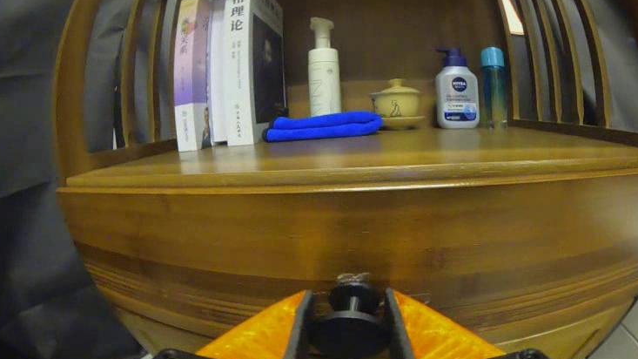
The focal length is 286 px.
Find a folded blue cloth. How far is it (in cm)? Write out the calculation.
Location: (324, 126)
Edges: (266, 131), (381, 121)
Size in the image = √((381 - 266)² + (131 - 121)²) = 115 px
Physical size ≈ 13.5 cm
Depth = focal length · physical size / size in the image = 286 · 13.5 / 115 = 33.6 cm
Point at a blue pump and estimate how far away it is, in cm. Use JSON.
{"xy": [457, 91], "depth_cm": 37.2}
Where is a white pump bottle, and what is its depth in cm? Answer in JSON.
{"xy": [324, 70], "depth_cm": 36.0}
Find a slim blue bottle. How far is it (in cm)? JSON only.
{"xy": [493, 87], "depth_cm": 36.8}
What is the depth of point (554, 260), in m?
0.141
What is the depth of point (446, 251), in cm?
14.1
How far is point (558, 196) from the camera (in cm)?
13.2
